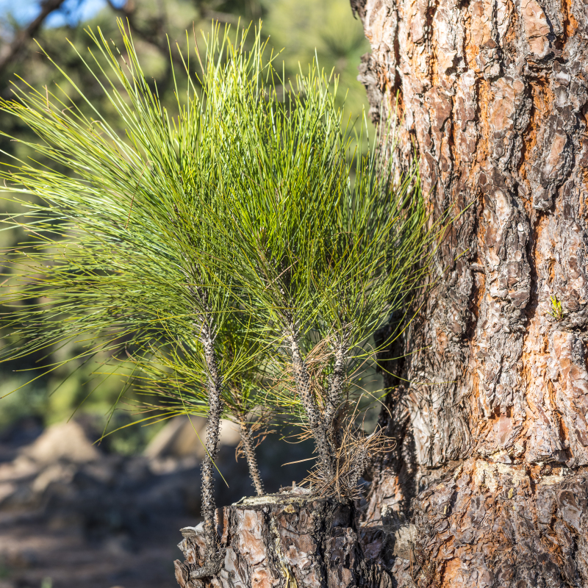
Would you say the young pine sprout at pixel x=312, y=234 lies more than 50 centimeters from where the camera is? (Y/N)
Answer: Y
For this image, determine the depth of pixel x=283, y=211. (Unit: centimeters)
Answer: roughly 74.2 centimeters
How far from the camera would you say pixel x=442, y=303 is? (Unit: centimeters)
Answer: roughly 83.5 centimeters
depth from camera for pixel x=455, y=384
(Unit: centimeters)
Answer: roughly 84.1 centimeters
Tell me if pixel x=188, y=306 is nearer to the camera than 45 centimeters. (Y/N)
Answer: N
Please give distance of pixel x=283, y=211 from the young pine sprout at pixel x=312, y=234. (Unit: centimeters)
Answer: roughly 5.1 centimeters
